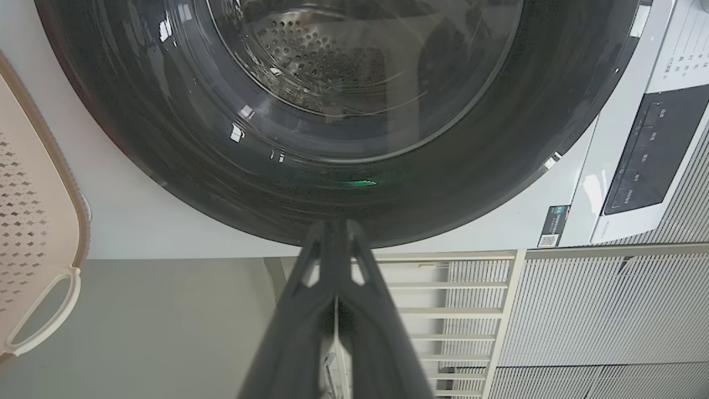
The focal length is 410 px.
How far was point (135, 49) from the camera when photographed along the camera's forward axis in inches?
13.93

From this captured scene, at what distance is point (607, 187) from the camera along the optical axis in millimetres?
477

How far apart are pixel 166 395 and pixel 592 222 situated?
0.92 meters

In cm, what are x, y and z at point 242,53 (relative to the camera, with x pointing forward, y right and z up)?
(40.9, -11.4, 14.9)

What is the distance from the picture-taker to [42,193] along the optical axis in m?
0.46

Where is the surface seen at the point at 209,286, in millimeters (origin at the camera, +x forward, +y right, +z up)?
(1176, -421, -257)

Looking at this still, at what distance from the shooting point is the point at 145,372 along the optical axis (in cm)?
83.2

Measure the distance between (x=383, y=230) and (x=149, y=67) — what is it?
285mm

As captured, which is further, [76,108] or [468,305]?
[468,305]

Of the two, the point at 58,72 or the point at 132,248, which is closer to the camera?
the point at 58,72

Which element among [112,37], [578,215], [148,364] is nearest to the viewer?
[112,37]

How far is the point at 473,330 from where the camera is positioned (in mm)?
2066

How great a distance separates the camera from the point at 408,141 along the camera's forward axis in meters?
0.42

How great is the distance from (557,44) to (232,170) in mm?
326

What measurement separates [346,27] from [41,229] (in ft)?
1.41

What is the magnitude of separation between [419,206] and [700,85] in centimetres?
30.4

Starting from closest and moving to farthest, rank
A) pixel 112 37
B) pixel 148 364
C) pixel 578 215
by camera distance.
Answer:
1. pixel 112 37
2. pixel 578 215
3. pixel 148 364

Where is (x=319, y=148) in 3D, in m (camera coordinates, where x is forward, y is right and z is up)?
(0.443, -0.037, 0.054)

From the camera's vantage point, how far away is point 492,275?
1803 millimetres

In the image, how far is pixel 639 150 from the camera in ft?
1.47

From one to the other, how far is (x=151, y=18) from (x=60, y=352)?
548mm

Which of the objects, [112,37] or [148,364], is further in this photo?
[148,364]

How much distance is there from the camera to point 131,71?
1.188 ft
